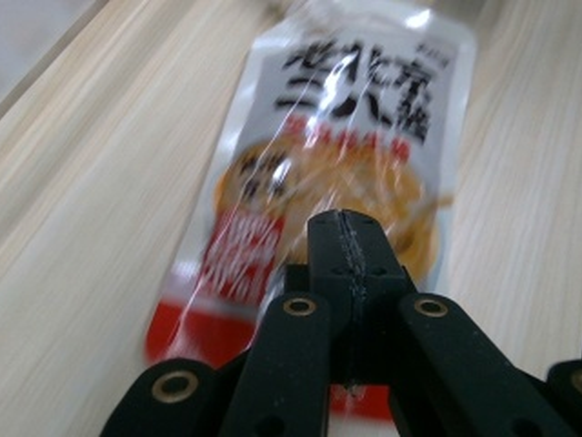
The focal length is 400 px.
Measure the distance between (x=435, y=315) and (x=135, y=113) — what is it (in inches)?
5.25

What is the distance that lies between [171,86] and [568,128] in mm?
170

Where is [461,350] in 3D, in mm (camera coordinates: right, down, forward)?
(25, 20, 58)

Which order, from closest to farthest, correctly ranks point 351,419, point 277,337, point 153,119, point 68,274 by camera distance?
point 277,337, point 351,419, point 68,274, point 153,119

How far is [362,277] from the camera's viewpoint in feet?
0.239

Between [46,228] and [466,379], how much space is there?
0.136 metres

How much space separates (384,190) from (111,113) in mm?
106

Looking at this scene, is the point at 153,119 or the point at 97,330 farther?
the point at 153,119

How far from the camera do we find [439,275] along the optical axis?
142 mm

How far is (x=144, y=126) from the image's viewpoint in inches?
5.96

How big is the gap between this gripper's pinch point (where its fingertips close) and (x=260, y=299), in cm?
3.0

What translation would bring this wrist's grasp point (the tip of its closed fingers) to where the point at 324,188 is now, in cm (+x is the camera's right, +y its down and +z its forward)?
(-0.3, -1.7, 1.7)

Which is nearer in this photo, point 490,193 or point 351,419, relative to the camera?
point 351,419

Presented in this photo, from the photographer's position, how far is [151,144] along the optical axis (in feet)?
0.490

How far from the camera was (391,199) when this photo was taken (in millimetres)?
132

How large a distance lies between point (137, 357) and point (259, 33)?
0.448ft

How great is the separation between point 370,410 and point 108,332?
3.29 inches

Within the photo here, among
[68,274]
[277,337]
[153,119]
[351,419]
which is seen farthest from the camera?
[153,119]

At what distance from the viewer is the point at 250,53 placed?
0.166 meters

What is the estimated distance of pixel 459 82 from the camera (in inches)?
6.71

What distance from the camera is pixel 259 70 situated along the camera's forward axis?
0.536ft

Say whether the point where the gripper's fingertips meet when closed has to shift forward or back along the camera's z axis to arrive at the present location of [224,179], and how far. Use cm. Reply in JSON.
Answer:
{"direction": "forward", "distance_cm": 2.4}

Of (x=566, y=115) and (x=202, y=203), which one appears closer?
(x=202, y=203)

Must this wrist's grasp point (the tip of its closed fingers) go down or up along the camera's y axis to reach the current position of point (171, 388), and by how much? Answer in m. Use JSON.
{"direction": "down", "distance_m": 0.016}

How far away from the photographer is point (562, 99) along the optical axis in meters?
0.174

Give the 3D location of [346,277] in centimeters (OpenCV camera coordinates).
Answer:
(1.0, 1.1, 7.3)

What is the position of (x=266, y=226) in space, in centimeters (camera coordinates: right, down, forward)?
(-0.8, 0.3, 12.8)
